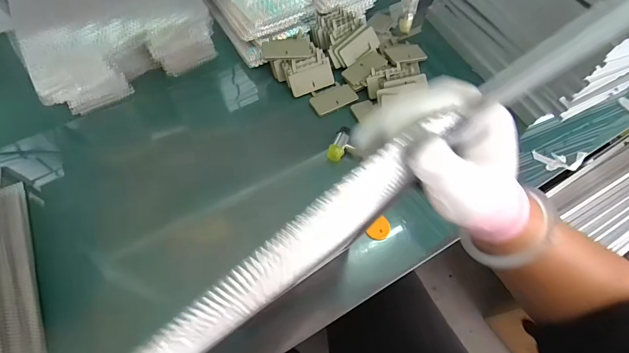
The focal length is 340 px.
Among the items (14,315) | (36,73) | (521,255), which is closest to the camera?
(521,255)

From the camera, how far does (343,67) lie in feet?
2.14

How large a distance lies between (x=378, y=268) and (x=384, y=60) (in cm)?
38.6

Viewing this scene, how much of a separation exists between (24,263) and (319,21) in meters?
0.61

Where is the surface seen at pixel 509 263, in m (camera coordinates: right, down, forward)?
(0.161, 0.072, 0.278)

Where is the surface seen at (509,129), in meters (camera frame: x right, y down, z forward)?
(0.121, -0.029, 0.209)

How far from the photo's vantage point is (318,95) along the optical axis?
2.049ft

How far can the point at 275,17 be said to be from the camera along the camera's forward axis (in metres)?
0.61

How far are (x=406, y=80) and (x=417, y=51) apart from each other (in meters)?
0.09

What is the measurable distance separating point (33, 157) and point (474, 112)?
113.9 centimetres

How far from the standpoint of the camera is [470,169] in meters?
0.20

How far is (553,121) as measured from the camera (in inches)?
23.00

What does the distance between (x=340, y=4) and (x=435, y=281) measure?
37.78 inches

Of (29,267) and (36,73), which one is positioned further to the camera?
(36,73)

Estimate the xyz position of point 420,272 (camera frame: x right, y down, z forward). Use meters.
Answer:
(0.383, 0.347, 1.218)

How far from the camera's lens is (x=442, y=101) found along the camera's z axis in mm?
185

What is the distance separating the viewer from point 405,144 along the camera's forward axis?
175mm

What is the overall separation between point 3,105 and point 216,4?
0.49 metres

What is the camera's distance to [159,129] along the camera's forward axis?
2.261 feet

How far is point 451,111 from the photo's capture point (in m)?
0.19

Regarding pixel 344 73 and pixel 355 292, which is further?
pixel 344 73

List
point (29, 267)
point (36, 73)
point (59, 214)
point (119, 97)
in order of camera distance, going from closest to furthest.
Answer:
point (29, 267) < point (36, 73) < point (119, 97) < point (59, 214)
